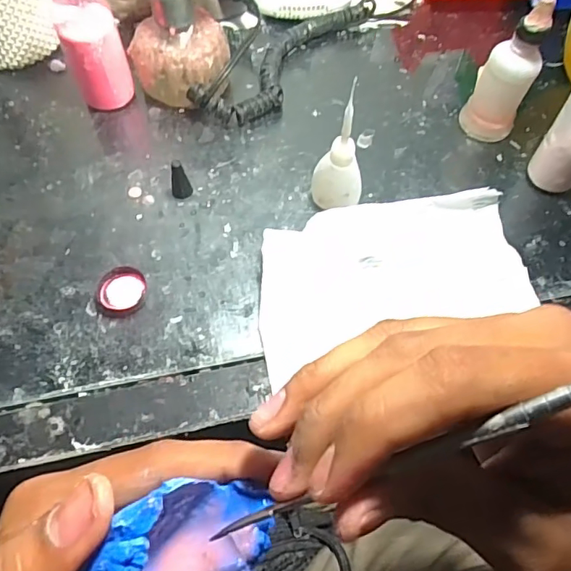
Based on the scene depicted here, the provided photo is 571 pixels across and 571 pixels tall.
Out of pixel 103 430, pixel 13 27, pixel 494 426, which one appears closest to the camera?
pixel 494 426

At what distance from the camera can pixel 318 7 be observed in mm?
458

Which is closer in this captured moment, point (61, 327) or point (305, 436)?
point (305, 436)

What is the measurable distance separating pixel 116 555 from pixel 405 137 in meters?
0.358

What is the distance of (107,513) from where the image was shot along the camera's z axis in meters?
0.142

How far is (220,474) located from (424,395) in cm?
8.7

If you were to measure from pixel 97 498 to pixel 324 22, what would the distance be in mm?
440

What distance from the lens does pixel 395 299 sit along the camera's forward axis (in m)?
0.348

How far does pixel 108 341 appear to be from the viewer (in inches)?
12.72

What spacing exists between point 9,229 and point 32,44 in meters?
0.171

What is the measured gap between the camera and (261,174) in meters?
0.387

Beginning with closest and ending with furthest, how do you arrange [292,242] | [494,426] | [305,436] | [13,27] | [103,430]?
[494,426] < [305,436] < [103,430] < [292,242] < [13,27]

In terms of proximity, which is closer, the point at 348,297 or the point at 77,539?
the point at 77,539

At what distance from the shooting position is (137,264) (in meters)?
0.349

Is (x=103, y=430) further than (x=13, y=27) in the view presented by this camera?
No

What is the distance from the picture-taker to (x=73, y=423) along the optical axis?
0.302 meters

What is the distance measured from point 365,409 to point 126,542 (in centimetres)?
7.3

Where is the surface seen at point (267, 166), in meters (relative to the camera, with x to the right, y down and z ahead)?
(-0.014, -0.093, 0.391)

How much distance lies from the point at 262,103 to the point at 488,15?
26.5 centimetres

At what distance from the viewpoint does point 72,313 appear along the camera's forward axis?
33.2 centimetres

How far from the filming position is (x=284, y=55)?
0.440 meters

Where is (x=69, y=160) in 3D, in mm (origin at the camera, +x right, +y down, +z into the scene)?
(-162, -95, 388)

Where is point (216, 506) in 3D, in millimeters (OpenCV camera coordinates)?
(-24, 77, 186)
